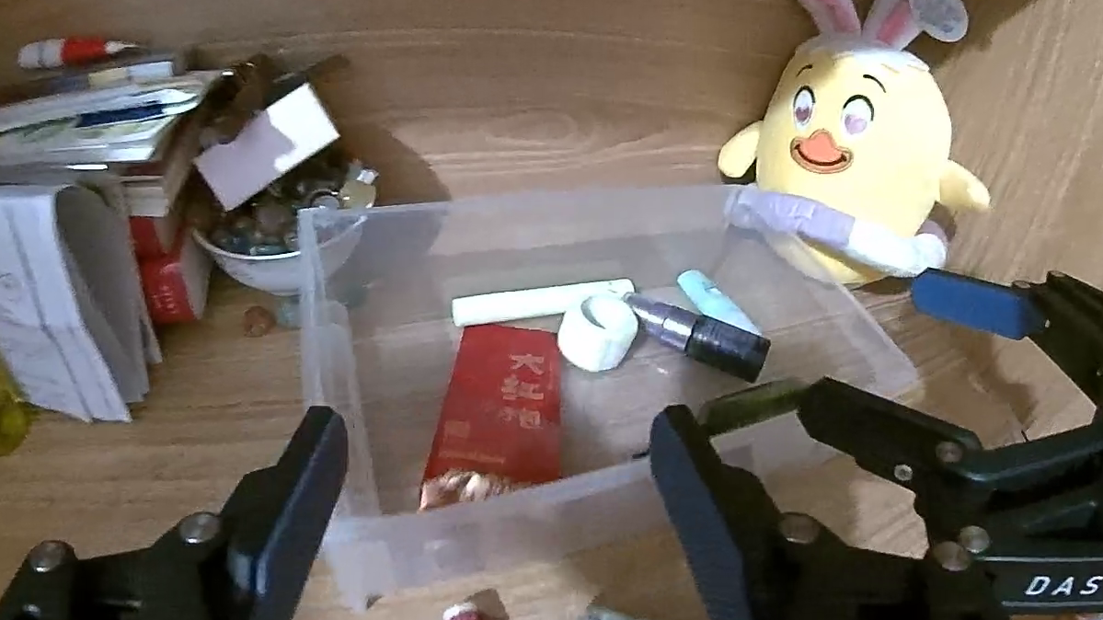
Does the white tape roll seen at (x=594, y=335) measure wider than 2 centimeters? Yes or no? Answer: Yes
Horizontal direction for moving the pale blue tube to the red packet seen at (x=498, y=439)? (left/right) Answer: Left
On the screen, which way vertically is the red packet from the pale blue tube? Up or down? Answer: Down
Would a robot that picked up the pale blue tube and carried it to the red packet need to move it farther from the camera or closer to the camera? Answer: Closer
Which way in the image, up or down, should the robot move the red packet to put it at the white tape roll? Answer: Up
